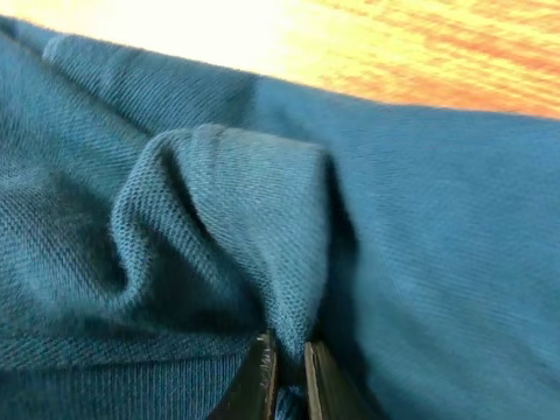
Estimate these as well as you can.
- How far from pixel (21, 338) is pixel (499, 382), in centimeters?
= 13.2
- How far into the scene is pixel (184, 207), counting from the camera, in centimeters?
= 11.0
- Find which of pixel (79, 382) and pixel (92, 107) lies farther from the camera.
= pixel (92, 107)
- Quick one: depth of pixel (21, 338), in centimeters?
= 11.0
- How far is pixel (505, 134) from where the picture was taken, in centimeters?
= 10.1
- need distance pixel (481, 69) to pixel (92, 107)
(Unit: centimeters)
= 13.1
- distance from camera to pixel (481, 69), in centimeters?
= 11.0
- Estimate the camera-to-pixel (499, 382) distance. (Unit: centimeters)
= 9.5
